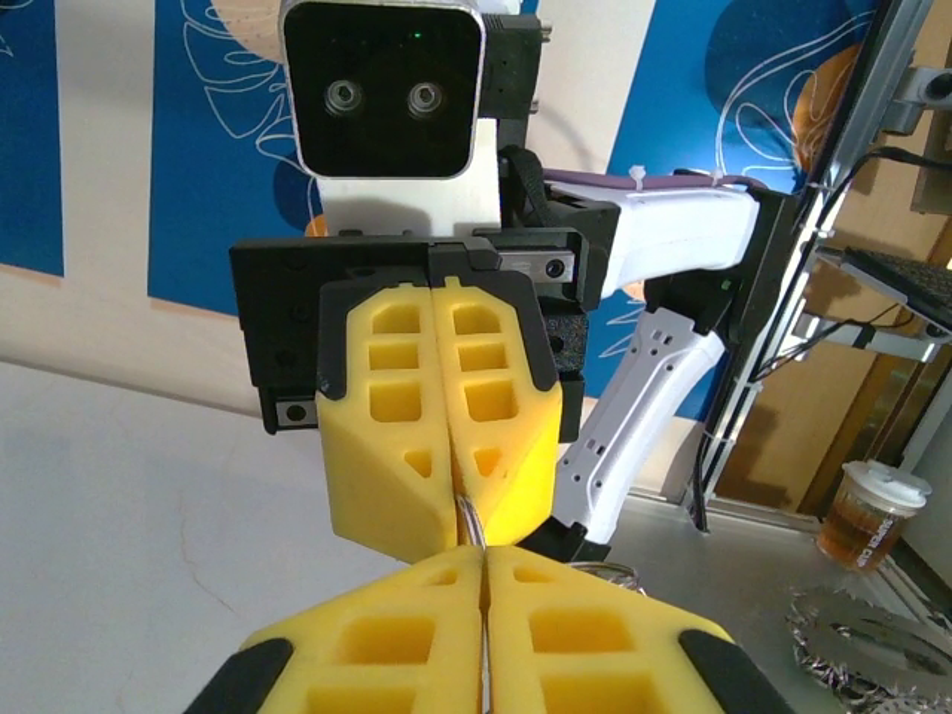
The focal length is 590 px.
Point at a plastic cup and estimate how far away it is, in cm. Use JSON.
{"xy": [878, 499], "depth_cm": 72.8}
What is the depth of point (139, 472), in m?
0.639
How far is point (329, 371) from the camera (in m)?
0.119
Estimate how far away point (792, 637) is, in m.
0.621
